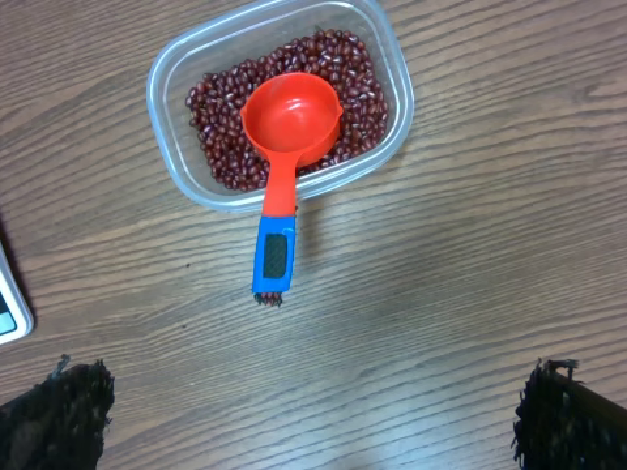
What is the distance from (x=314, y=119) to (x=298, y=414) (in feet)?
0.77

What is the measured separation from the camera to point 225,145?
1.001 ft

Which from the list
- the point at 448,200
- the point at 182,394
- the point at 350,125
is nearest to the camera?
the point at 350,125

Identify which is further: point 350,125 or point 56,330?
point 56,330

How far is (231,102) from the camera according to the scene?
0.30 metres

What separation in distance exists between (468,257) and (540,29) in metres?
0.18

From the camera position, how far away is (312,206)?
13.17 inches

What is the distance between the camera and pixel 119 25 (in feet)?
1.11

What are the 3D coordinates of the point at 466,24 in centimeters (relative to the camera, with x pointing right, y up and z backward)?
(11.6, 15.9, -31.4)

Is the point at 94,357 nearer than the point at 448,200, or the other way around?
the point at 448,200

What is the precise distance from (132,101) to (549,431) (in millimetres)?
354

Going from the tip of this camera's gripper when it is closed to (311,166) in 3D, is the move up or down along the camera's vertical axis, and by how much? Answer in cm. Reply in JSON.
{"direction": "up", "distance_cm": 8.0}

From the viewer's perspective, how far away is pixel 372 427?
0.34 meters

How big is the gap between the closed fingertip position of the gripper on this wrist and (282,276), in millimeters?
150

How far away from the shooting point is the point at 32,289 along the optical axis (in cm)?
36.1

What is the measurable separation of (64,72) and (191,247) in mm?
176

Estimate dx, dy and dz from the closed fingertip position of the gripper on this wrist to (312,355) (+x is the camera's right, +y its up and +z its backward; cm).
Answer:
(-0.2, -6.3, -24.8)

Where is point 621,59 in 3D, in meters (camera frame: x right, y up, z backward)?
(0.227, 0.130, -0.306)

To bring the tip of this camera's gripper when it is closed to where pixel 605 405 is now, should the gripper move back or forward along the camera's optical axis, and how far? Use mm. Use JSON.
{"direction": "back", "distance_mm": 23}

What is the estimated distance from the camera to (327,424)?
346mm

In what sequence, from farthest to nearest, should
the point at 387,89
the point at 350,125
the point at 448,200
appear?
the point at 448,200 → the point at 350,125 → the point at 387,89

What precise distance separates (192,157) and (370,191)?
0.439ft

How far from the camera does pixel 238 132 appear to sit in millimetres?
302

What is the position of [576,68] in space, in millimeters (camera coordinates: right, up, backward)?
(196, 124, -309)

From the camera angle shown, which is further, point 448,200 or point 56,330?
point 56,330

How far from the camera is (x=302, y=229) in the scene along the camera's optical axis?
33.7 cm

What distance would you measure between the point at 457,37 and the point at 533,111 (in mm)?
80
